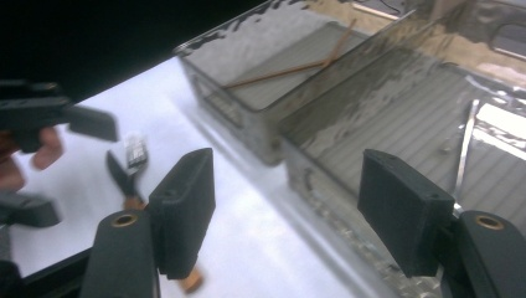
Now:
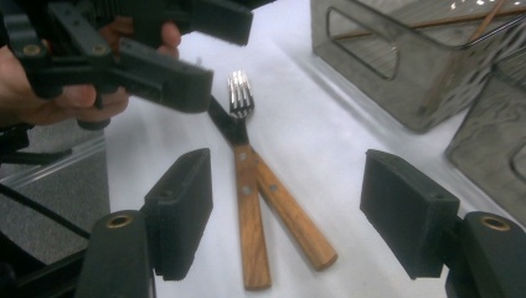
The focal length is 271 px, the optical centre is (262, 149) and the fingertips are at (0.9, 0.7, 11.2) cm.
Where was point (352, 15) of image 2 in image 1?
[206, 83]
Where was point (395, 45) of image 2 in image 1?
[232, 107]
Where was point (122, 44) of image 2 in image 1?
out of view
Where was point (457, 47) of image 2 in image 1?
[263, 110]
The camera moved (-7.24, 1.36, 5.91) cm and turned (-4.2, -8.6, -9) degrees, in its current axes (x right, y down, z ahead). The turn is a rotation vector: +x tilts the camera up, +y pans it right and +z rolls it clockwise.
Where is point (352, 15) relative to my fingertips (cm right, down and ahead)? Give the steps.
In image 1: (206, 83)
Lens distortion: small
Without the rotation = (206, 83) rotated by (4.2, 8.6, 9) degrees = (259, 58)
Shift in x = 259 - 352 = -93 px
Pixels from centre = 259 - 262 = -3 px
Depth = (focal length * move right - pixels from centre * move ahead) / shift = (271 * (-7.24) - (-3) * 5.91) / (-93) = (-1962.04 - (-17.73)) / (-93) = -1944.31 / (-93) = 20.9 cm
Right of the camera = (x - centre x) * depth / focal length = (352 - 262) * 20.9 / 271 = 6.9 cm
Down from the camera = (y - centre y) * depth / focal length = (15 - 149) * 20.9 / 271 = -10.3 cm
From the fingertips = (right, down, depth) - fingertips = (6.9, -10.3, 20.9) - (0.9, 0.7, 11.2) = (6.0, -11.0, 9.7) cm
Would the fingertips close on that exact spot? no
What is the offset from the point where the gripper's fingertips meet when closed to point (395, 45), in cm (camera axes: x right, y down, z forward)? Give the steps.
In image 1: (232, 107)
Lens distortion: small
Without the rotation = (232, 107) rotated by (4.2, 8.6, 9) degrees = (281, 86)
Shift in x = 281 - 395 = -114 px
Pixels from centre = 281 - 262 = 19 px
Depth = (focal length * move right - pixels from centre * move ahead) / shift = (271 * (-7.24) - 19 * 5.91) / (-114) = (-1962.04 - 112.29) / (-114) = -2074.33 / (-114) = 18.2 cm
Right of the camera = (x - centre x) * depth / focal length = (395 - 262) * 18.2 / 271 = 8.9 cm
Down from the camera = (y - centre y) * depth / focal length = (45 - 149) * 18.2 / 271 = -7.0 cm
From the fingertips = (right, down, depth) - fingertips = (8.9, -7.0, 18.2) - (0.9, 0.7, 11.2) = (8.0, -7.7, 7.0) cm
Would the fingertips close on that exact spot? no
